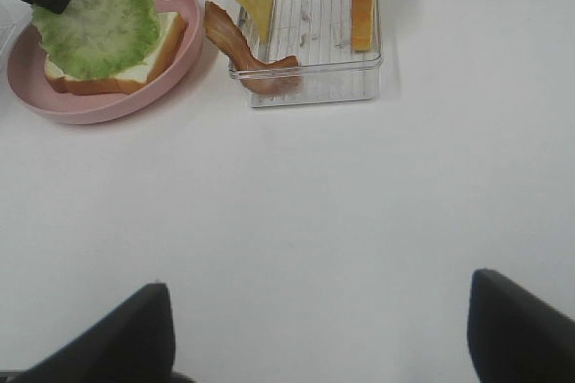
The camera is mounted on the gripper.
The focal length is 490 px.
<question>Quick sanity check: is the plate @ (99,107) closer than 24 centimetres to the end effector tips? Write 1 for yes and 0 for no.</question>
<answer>0</answer>
